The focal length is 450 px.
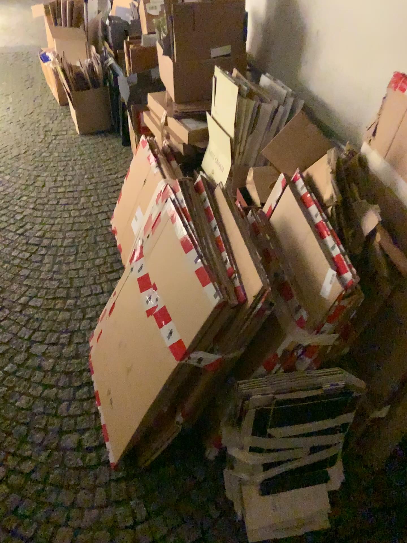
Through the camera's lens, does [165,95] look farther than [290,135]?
Yes

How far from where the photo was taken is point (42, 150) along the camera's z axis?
340 centimetres

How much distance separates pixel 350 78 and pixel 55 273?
5.53ft

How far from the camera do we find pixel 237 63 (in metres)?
2.25

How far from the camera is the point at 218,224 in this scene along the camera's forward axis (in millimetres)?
1445

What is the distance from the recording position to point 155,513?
154 cm

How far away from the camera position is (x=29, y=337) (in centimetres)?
208

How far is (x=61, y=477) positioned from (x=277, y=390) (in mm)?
882

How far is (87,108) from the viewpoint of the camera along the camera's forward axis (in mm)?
3510

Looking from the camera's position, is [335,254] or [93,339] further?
[93,339]

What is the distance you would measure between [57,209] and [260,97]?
153 cm

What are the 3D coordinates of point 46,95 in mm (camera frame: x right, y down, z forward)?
(-1458, -1591, 4203)

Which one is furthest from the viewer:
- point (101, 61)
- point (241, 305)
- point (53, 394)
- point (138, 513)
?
point (101, 61)

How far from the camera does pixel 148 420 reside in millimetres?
1565

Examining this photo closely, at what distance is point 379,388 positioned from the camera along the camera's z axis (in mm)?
1508

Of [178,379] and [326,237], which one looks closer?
[326,237]

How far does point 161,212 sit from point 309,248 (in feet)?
1.80

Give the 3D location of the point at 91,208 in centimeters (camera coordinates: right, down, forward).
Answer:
(-71, -37, 287)

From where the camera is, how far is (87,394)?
1.88 m

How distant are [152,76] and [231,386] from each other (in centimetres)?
205

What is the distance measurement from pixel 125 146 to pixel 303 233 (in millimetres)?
2431

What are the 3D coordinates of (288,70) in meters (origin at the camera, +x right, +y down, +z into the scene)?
(0.42, -0.95, 2.18)

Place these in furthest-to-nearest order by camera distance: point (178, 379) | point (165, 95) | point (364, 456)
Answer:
point (165, 95), point (364, 456), point (178, 379)
